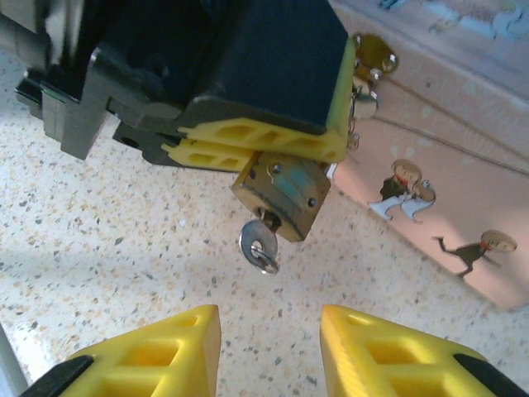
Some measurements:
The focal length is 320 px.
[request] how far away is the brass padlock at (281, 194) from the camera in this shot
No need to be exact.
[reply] The brass padlock at (281, 194) lies at roughly 10 cm from the camera.
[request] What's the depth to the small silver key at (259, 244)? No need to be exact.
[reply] The small silver key at (259, 244) is at a depth of 10 cm.
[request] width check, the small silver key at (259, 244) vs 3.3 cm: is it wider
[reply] no
